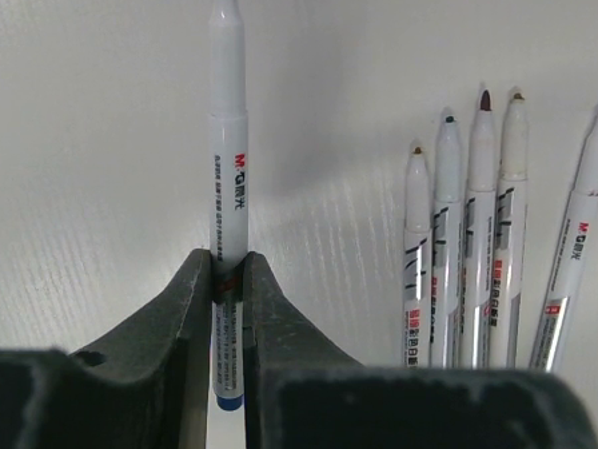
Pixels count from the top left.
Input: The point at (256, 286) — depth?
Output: I'd estimate 4.4 inches.
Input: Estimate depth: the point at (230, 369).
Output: Close to 5.8 inches.
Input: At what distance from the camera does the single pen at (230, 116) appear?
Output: Its depth is about 4.9 inches.
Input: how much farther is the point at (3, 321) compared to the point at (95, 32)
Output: The gap is 1.2 inches.
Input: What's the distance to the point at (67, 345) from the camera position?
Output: Close to 7.9 inches.
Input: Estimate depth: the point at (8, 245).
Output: The depth is 7.2 inches.
